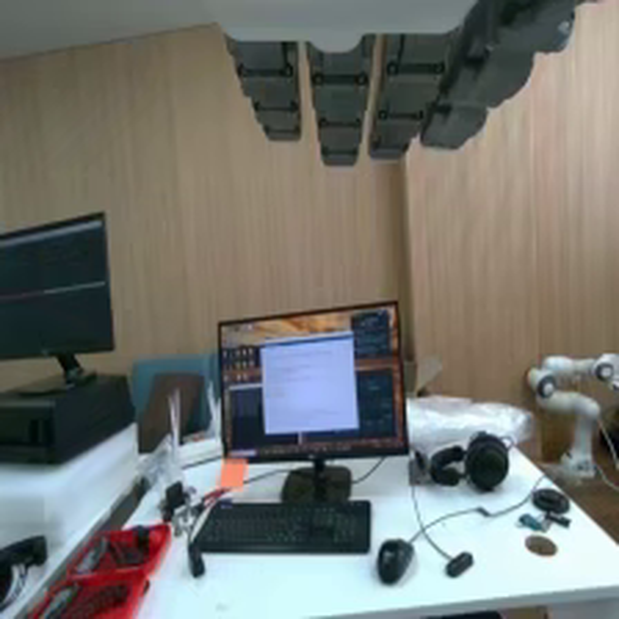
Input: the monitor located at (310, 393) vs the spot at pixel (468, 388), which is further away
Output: My answer is the spot at pixel (468, 388).
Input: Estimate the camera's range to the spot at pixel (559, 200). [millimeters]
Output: That's 2583 millimeters.
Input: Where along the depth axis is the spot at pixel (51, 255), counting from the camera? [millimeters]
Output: Approximately 1182 millimeters.
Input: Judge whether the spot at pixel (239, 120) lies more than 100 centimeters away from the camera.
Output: Yes.
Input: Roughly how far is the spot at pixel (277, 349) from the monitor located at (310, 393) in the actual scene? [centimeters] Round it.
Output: ~14 centimeters
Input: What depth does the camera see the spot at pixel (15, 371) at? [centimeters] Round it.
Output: 273 centimeters from the camera.
